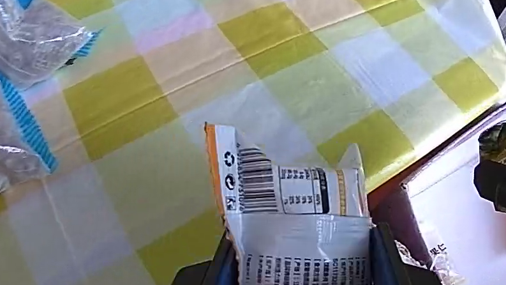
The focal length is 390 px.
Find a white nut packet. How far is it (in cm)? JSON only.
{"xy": [298, 225], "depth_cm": 10.6}
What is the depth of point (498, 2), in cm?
155.1
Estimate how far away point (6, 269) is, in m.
0.15
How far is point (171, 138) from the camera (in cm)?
20.7
